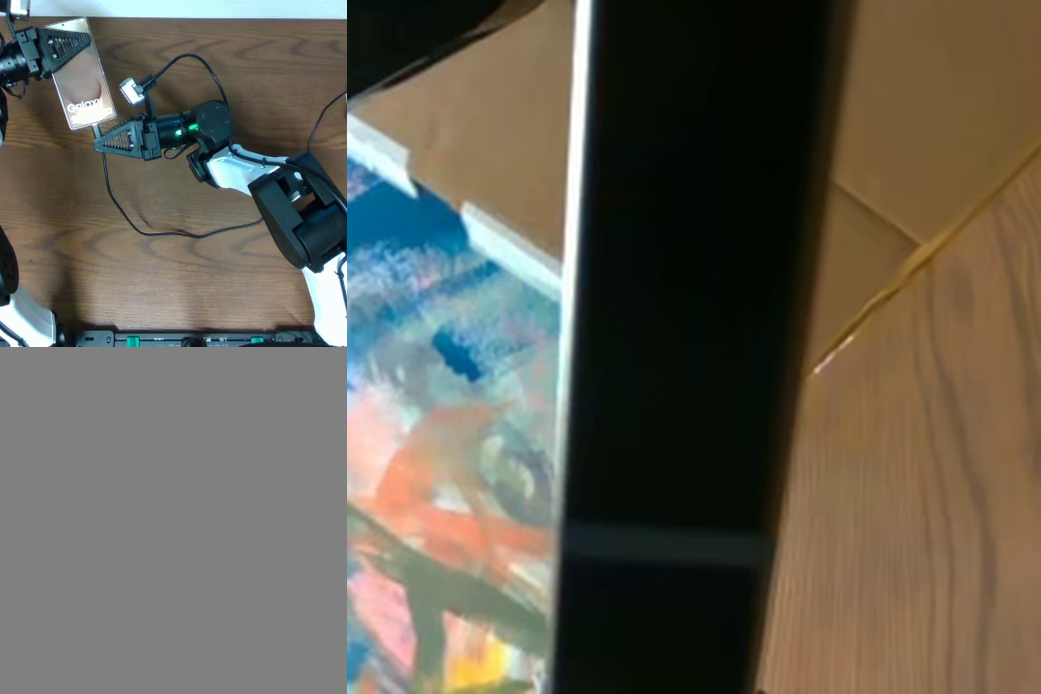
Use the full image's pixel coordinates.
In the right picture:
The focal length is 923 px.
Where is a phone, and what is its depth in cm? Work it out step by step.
Pixel: (685, 307)
Opposite edges: (566, 327), (803, 341)
Apparent size = sqrt((803 - 566)**2 + (341 - 327)**2) = 237 px
Physical size ~ 1.2 cm
Distance = focal length * physical size / apparent size = 923 * 1.2 / 237 = 4.7 cm
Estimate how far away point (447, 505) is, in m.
1.05
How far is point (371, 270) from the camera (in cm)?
89.6
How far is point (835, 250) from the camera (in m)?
0.74
